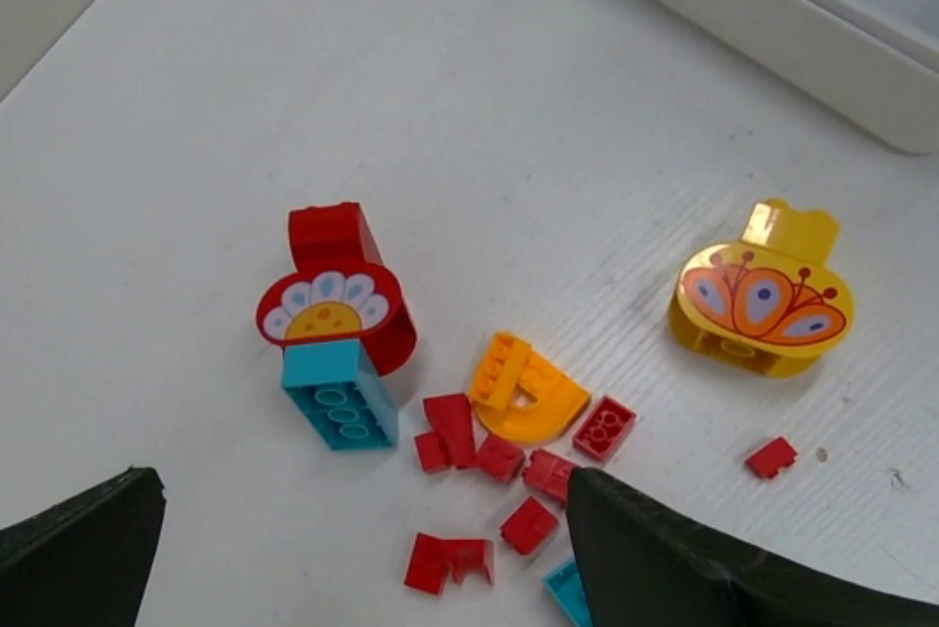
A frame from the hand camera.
If the image were flipped top-to-bottom, would the yellow curved lego near (758,303) lie to the left or right of the teal brick near (332,381)?
=> right
A tool is carried from the yellow curved lego near (758,303) straight over to the teal brick near (332,381). Does it head left or right in the picture?
=> left
